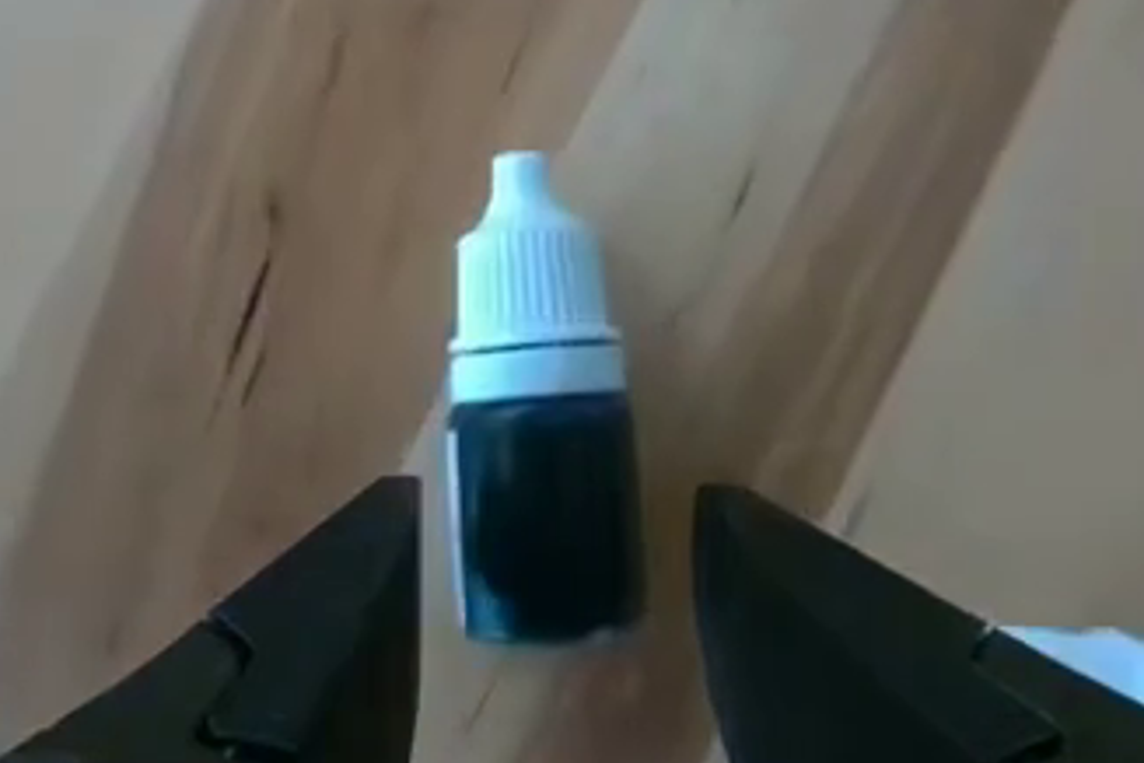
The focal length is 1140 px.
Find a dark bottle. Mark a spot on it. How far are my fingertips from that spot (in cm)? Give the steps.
Where the fingertips would meet: pixel (578, 544), depth ≈ 11.0 cm
Dark bottle: pixel (547, 547), depth ≈ 11.3 cm
Forward = object depth - fingertip depth = 11.3 - 11.0 = 0.3 cm
Right of the fingertips ≈ -0.3 cm
Down from the fingertips ≈ 0.1 cm
Straight-line distance = sqrt(forward^2 + right^2 + down^2) = sqrt(0.3^2 + (-0.3)^2 + 0.1^2) = 0.4 cm
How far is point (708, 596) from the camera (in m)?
0.10
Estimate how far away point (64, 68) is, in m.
0.13
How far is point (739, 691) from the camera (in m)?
0.09
